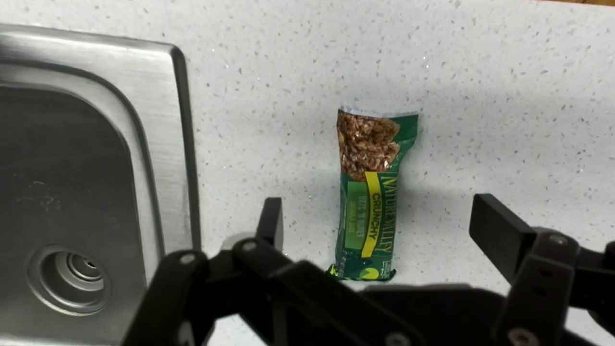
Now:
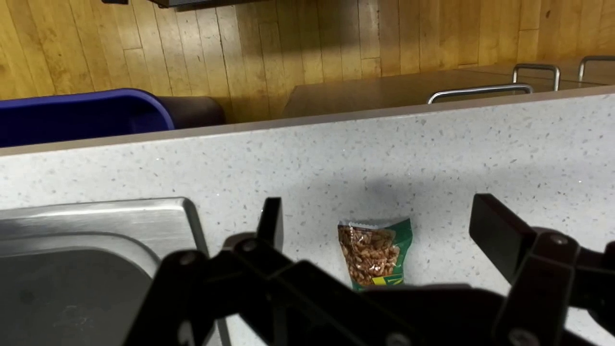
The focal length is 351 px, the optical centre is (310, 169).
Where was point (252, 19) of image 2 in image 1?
out of view
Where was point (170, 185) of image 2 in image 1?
[160, 27]
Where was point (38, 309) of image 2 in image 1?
[2, 179]
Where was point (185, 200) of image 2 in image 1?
[175, 49]
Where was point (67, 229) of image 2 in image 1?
[38, 59]
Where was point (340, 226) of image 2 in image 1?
[341, 111]
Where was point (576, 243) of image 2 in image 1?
on the gripper
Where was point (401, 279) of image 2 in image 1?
[395, 180]
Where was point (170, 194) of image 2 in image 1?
[159, 39]
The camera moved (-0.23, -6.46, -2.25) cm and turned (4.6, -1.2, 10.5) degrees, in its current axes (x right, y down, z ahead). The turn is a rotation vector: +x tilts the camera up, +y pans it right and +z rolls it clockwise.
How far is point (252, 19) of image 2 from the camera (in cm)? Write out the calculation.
Match in image 1: out of view, so can't triangulate
Depth by eye ≈ 102.7 cm
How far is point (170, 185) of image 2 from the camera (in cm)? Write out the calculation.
Match in image 1: (160, 27)
Lens distortion: small
With the camera's turn undone = (160, 27) rotated by (-4.6, 1.2, -10.5) degrees = (152, 87)
Parallax in y = 87 - 185 = -98 px
Pixels from centre = 87 - 169 = -82 px
Depth = (focal length × move down - pixels from centre × move ahead) / parallax = (351 × (-6.46) - (-82) × (-2.25)) / (-98) = (-2267.46 - 184.5) / (-98) = -2451.96 / (-98) = 25.0 cm
